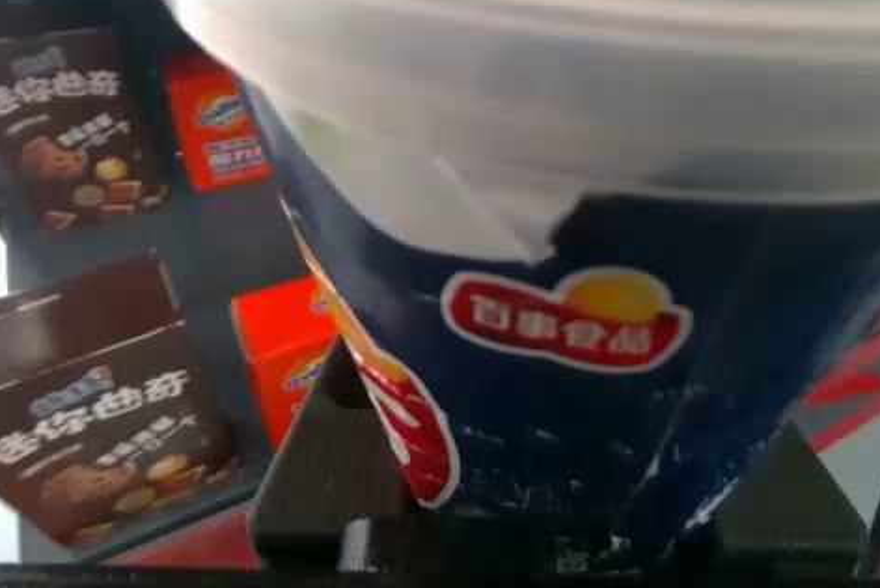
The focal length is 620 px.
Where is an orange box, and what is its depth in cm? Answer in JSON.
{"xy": [215, 127], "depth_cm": 44.6}
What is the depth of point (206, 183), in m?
0.475
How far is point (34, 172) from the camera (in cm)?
39.1
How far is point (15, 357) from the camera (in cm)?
21.2
